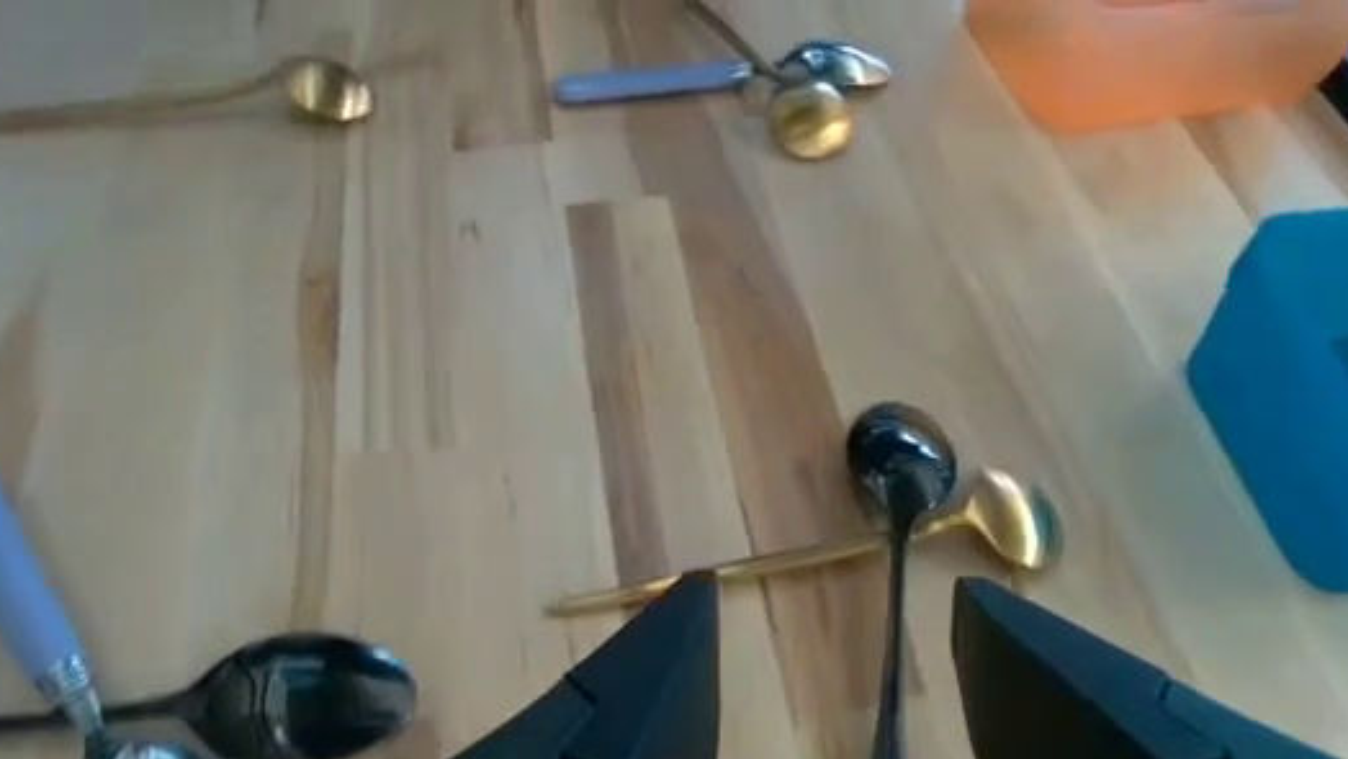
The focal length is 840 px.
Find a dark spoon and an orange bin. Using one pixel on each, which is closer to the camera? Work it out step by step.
Dark spoon: at (899, 448), depth ≈ 29.3 cm
Orange bin: at (1104, 63), depth ≈ 38.8 cm
Compare the depths: 29.3 < 38.8
Closer: dark spoon
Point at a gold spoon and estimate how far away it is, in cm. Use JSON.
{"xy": [1001, 510], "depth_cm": 28.7}
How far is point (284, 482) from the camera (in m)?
0.274
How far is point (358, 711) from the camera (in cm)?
23.6
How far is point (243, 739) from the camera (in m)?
0.226
